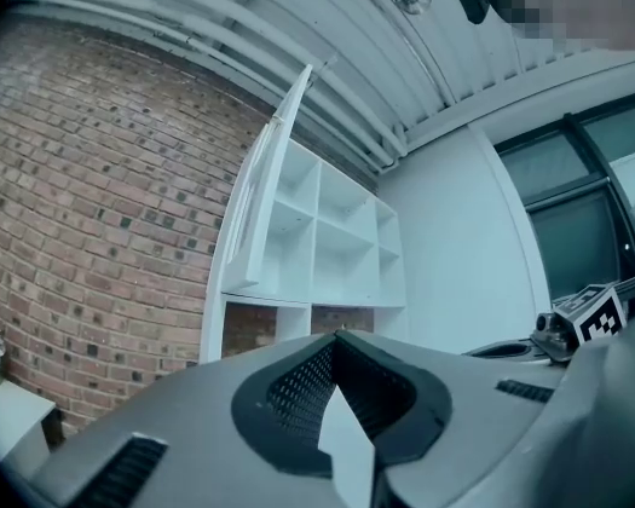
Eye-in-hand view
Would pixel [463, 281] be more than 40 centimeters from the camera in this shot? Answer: Yes
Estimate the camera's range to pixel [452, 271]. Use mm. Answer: Roughly 1047 millimeters
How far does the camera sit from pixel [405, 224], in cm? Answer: Roughly 142.7 centimeters
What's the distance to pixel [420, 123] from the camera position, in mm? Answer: Roughly 1349 millimeters
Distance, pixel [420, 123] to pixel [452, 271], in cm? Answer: Roughly 143.7 centimeters
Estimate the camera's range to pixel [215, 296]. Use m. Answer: Roughly 0.435 meters
